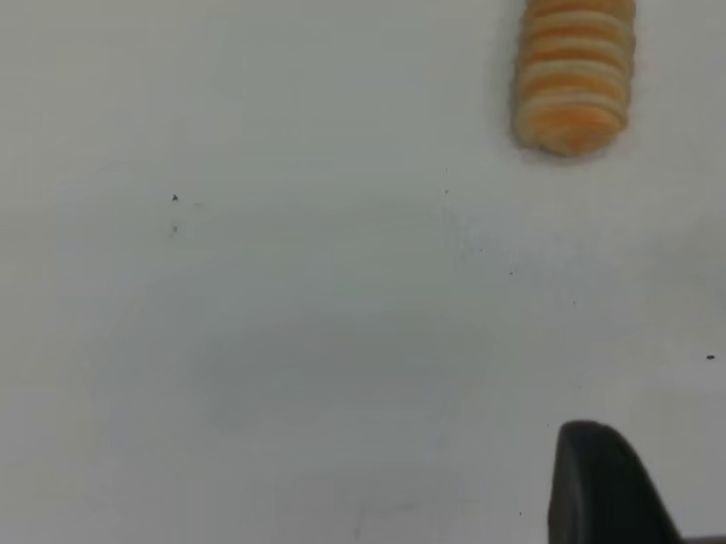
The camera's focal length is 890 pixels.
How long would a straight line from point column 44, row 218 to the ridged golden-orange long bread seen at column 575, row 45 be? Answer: Best guess: 31.1 cm.
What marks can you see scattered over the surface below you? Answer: Small dark specks
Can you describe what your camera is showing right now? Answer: A mostly bare, pale surface with a few small dark specks, a ridged golden-orange item that looks like bread at the top right, and a dark gripper part at the lower right.
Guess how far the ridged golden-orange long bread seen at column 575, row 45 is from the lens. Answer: Somewhere near 49.7 cm.
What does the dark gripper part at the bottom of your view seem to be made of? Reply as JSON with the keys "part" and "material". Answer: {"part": "dark gripper part", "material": "possibly plastic or rubber"}
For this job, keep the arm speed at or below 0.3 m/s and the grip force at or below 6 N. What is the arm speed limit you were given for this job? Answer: 0.3 m/s
